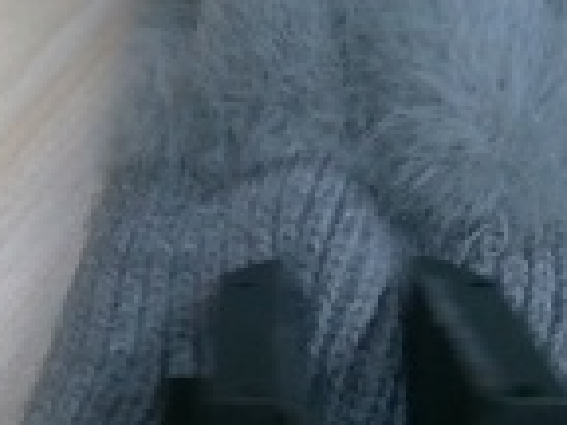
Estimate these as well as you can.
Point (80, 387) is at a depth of 10 centimeters.
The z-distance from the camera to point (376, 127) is 13 centimeters.
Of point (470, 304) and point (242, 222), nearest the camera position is point (470, 304).
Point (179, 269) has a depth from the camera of 11 centimeters.
